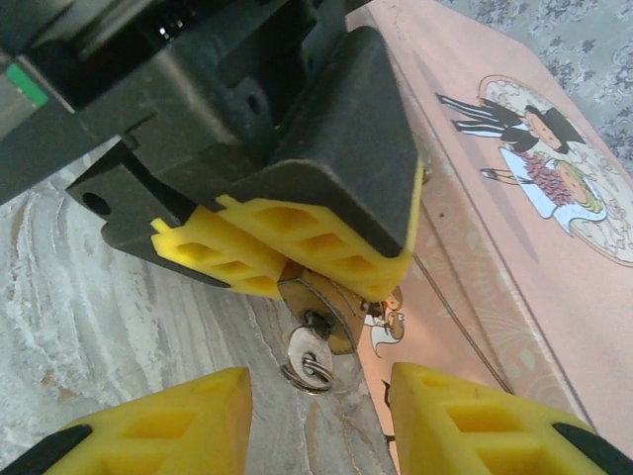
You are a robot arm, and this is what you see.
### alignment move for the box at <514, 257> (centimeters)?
6.2 centimetres to the right, 1.4 centimetres up

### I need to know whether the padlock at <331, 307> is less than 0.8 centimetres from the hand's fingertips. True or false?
false

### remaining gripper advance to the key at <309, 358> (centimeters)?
0.8 centimetres

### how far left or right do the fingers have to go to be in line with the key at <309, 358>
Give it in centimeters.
0.3 centimetres to the left

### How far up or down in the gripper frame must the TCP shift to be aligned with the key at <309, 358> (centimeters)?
0.1 centimetres up

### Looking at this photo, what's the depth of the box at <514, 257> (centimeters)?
12.3 centimetres

